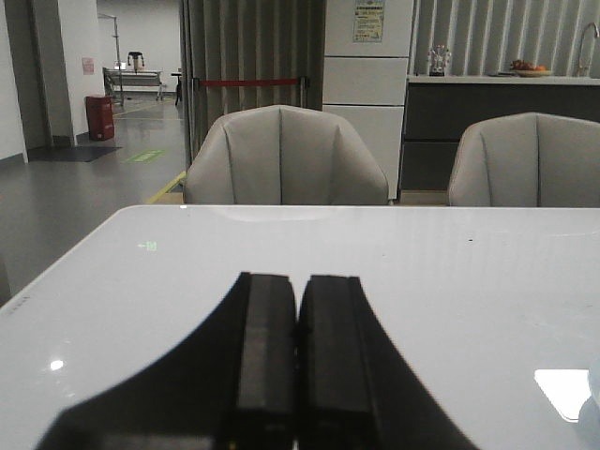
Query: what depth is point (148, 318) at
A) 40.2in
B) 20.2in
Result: B
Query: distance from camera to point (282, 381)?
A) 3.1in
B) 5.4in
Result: A
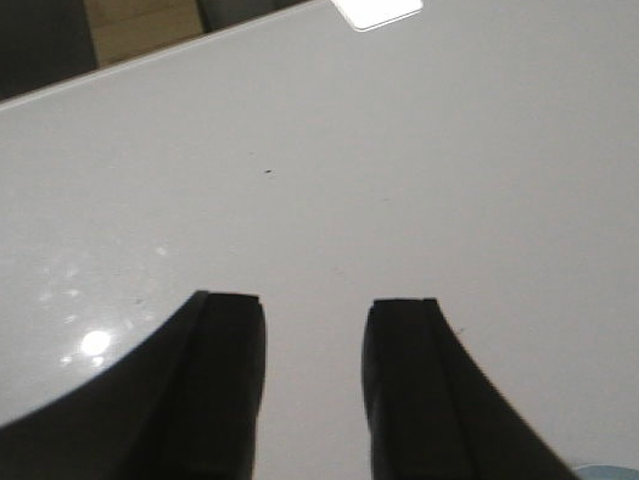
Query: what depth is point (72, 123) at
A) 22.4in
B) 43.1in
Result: A
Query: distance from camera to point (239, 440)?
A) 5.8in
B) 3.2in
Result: B
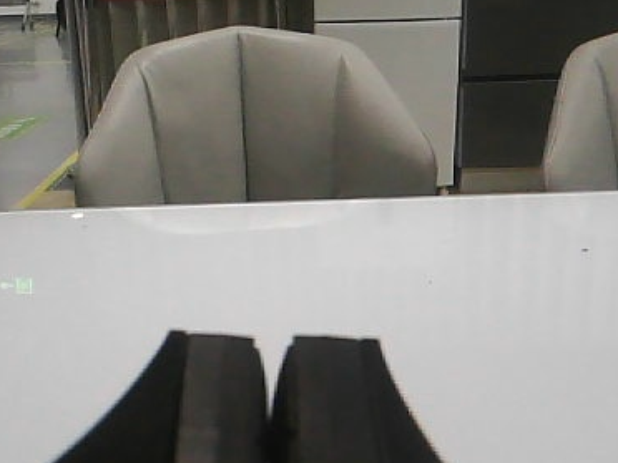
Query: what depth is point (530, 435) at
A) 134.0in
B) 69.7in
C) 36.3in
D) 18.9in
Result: D
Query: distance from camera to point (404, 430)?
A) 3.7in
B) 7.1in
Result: A
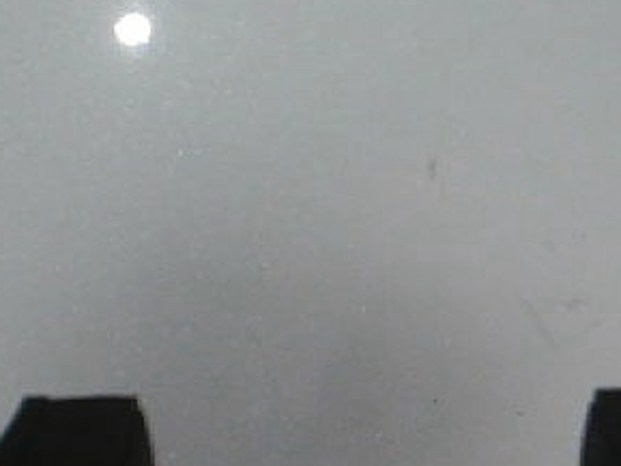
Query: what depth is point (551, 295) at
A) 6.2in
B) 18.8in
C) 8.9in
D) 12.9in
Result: D
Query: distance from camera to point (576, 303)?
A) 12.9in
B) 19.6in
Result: A
